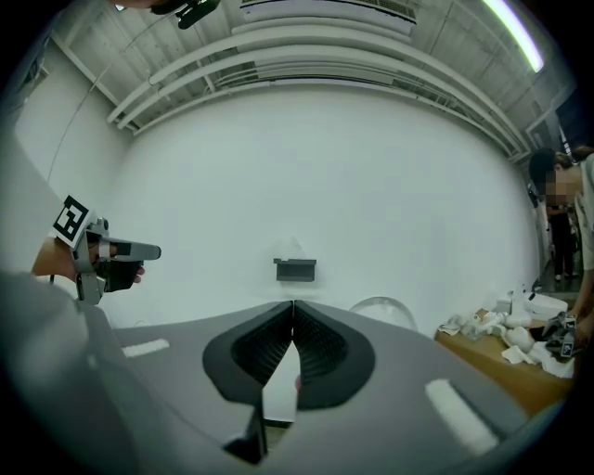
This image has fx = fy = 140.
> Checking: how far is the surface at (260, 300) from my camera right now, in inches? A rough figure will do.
26
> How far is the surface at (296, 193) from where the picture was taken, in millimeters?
746
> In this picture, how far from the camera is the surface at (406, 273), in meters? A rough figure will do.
0.63
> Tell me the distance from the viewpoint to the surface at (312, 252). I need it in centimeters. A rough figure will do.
70
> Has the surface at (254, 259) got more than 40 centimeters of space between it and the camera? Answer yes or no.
yes
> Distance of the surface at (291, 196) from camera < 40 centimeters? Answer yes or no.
no
